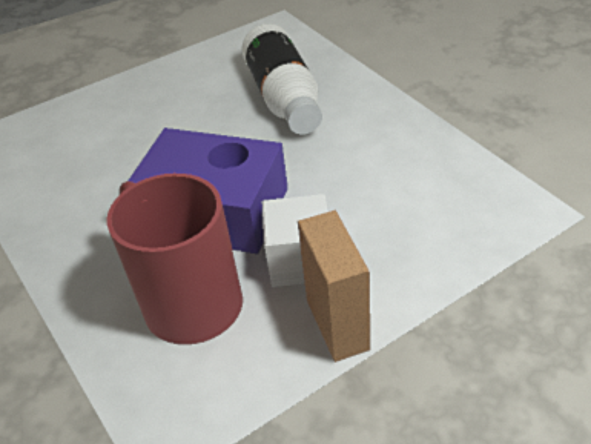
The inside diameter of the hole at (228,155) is 0.031 meters.
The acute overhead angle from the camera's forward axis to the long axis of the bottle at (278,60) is 12°.
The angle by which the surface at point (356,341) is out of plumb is 0°.
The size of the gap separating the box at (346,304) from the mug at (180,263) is 0.045 meters.
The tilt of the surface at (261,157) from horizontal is 0°.
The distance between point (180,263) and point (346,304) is 0.102 meters.
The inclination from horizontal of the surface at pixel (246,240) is 90°.
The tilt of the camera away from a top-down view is 46°.
